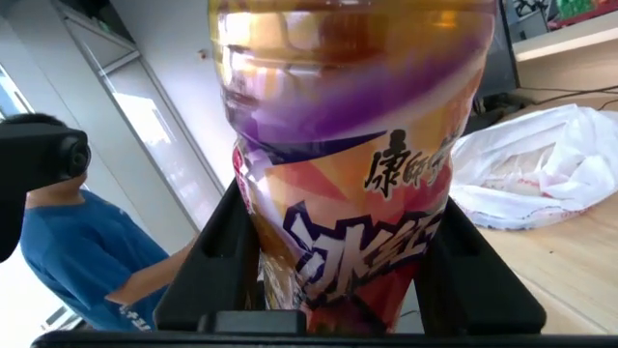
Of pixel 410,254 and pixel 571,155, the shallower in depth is pixel 410,254.
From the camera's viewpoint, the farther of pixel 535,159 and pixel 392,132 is pixel 535,159.
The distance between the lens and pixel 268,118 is 0.06m.
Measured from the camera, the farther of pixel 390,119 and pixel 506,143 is pixel 506,143.
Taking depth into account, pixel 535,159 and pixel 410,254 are 0.69m apart.
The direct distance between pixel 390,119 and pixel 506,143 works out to 0.75m.
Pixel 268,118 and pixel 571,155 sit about 0.62m from each other.
